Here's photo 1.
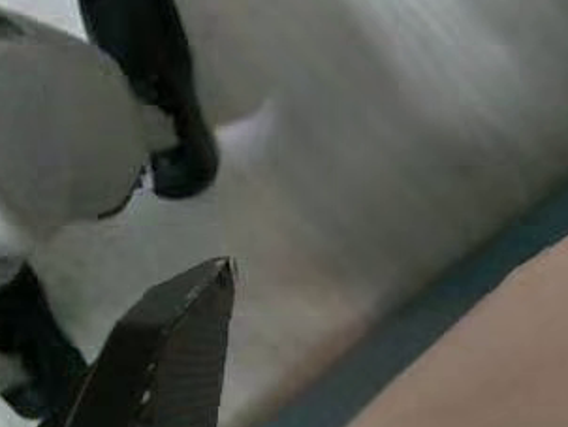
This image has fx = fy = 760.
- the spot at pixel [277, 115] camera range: 0.573 metres
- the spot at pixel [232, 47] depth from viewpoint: 0.560 metres
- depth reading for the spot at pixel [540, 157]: 0.583 metres
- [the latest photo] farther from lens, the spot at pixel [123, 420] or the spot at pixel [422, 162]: the spot at pixel [422, 162]
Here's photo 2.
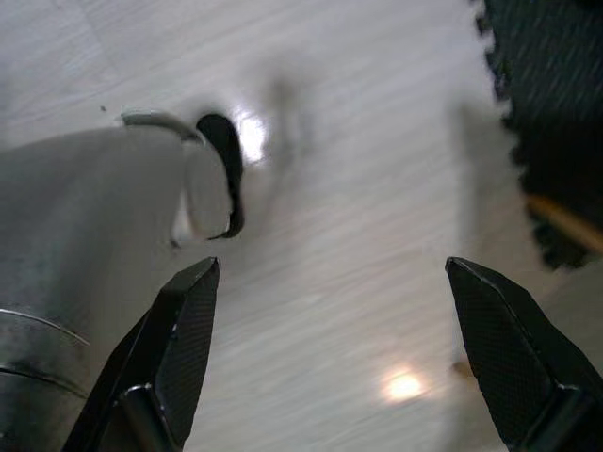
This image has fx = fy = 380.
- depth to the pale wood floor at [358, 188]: 0.635 metres
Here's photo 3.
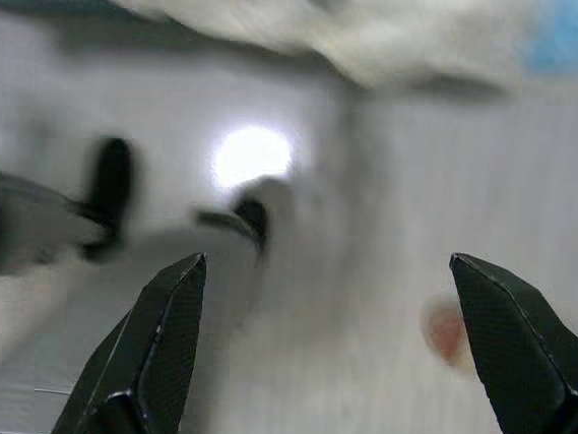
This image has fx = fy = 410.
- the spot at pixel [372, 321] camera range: 0.653 metres
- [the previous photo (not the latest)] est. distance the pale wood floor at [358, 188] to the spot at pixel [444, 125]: 0.172 metres
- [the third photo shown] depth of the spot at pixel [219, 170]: 0.604 metres
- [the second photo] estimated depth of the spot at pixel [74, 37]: 0.531 metres
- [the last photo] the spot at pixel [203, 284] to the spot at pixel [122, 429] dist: 0.045 metres
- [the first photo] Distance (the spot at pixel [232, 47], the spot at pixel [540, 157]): 0.252 metres
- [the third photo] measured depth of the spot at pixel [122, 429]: 0.069 metres
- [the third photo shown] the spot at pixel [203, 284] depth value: 0.111 metres
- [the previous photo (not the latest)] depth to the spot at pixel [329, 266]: 0.671 metres
